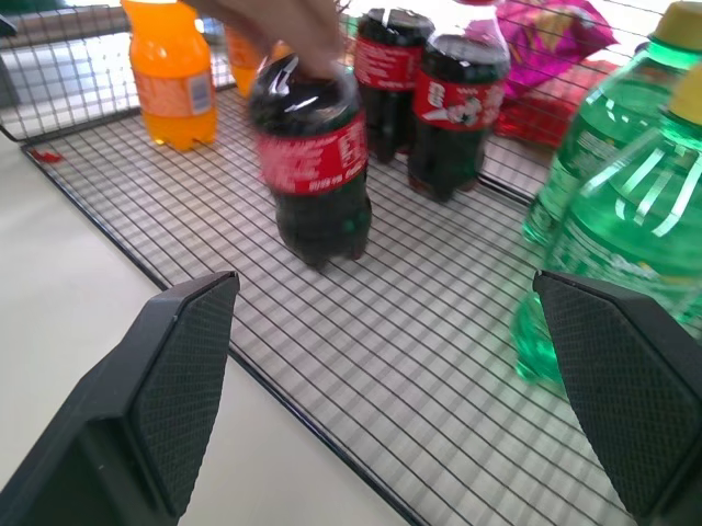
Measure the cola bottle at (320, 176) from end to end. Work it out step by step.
Actual size: about 12.3 cm
Edges: (290, 54), (340, 257)
Size in pixels = sqrt((340 - 290)^2 + (257 - 54)^2) = 209 px
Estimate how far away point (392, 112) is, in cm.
35.0
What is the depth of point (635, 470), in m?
0.069
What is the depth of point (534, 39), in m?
0.417
